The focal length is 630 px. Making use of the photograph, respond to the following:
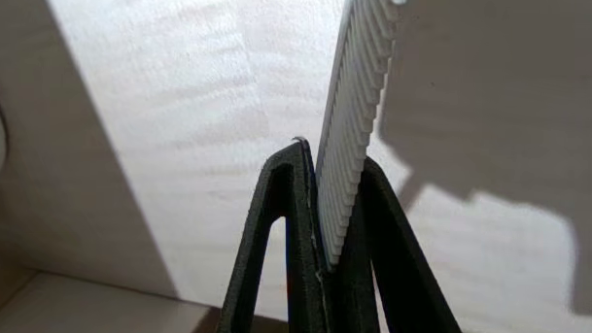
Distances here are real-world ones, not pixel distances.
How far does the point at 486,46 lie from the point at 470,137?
0.092ft

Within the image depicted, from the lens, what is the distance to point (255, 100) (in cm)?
21.1

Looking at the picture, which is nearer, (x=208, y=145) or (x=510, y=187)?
(x=510, y=187)

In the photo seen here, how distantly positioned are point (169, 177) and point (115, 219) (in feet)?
0.166

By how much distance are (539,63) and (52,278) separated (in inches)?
11.17

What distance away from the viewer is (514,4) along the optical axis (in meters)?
0.160

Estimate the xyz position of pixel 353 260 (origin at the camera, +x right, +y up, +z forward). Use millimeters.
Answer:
(9, -15, 102)

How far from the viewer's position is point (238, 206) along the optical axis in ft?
0.800

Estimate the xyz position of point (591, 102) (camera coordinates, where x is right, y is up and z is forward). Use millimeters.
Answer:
(76, 16, 165)

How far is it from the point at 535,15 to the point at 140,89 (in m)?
0.138

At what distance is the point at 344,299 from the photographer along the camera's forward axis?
0.312 ft

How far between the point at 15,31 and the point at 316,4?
0.134m

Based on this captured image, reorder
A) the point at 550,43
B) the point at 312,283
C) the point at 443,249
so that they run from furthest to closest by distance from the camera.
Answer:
the point at 443,249 → the point at 550,43 → the point at 312,283

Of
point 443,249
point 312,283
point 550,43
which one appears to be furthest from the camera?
point 443,249

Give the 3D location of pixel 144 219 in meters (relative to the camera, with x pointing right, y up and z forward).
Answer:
(-0.066, -0.023, 0.276)

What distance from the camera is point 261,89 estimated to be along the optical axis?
0.207m

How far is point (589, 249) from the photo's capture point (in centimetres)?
18.8

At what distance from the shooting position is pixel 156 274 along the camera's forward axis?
29.6 cm

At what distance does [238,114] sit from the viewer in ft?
0.713

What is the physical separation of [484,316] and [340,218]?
0.443ft

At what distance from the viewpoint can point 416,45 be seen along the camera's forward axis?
0.578 feet

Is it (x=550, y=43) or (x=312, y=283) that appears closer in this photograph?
(x=312, y=283)

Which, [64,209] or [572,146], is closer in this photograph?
[572,146]
